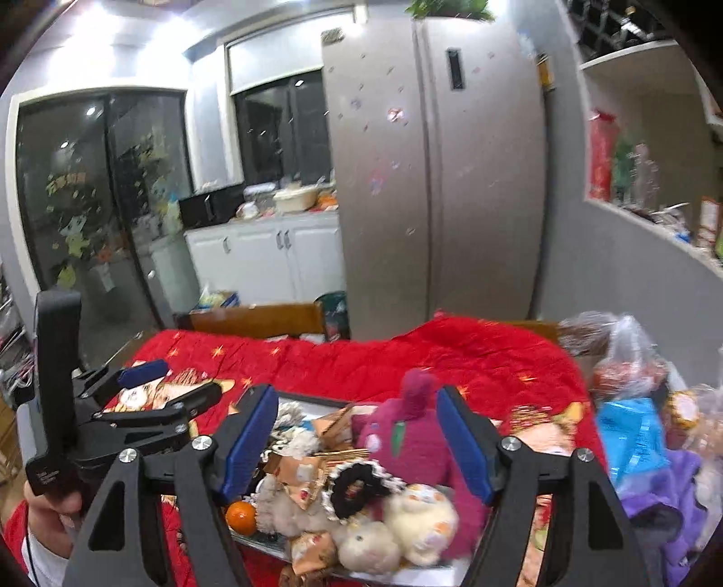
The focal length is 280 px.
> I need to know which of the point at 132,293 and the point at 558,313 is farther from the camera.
the point at 132,293
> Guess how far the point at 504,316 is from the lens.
1.20 m
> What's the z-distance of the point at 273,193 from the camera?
1.88 m
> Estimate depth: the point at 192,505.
0.05 m
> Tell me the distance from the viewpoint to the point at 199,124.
1.66 m
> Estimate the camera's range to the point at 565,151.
0.70 m
